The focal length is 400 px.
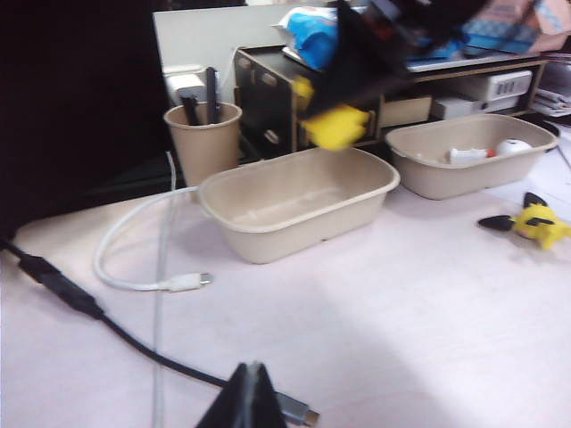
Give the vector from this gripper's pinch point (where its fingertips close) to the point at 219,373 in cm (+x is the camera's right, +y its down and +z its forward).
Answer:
(-3.8, 6.3, 16.3)

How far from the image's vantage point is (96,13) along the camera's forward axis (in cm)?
31.7

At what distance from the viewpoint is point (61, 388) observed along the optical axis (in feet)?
0.82

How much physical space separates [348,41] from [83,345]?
0.27m

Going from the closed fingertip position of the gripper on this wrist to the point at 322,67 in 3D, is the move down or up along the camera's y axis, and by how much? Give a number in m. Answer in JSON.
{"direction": "up", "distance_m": 0.141}

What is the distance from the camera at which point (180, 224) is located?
1.318 feet

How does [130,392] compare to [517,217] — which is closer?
[130,392]

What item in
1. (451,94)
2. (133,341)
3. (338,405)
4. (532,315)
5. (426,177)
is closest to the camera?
(338,405)

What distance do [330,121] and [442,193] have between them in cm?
19.1

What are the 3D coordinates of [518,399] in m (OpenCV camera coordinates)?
(0.134, 0.109, 0.240)

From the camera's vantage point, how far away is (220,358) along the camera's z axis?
26.8 cm

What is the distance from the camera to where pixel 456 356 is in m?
0.27

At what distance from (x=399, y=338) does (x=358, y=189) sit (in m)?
0.19

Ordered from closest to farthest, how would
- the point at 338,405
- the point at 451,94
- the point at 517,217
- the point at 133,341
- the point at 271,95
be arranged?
the point at 338,405
the point at 133,341
the point at 517,217
the point at 271,95
the point at 451,94

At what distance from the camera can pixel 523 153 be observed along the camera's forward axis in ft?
1.37

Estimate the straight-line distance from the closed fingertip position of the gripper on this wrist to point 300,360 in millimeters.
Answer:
181

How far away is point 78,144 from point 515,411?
367mm

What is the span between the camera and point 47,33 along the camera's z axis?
28.9 centimetres

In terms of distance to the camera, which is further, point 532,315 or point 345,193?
point 345,193

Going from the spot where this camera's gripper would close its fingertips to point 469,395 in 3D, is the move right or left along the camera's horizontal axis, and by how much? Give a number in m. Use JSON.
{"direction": "right", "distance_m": 0.115}

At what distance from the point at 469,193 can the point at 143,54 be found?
0.35 metres

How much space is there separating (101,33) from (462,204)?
370mm

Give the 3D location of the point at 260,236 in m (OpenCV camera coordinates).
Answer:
(-0.026, 0.017, 0.318)

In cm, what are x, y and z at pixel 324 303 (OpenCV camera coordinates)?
(2.4, 6.7, 30.8)

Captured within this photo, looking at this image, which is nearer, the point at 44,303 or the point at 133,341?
the point at 133,341

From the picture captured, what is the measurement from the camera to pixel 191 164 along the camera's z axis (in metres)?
0.41

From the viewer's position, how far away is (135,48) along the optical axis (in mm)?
357
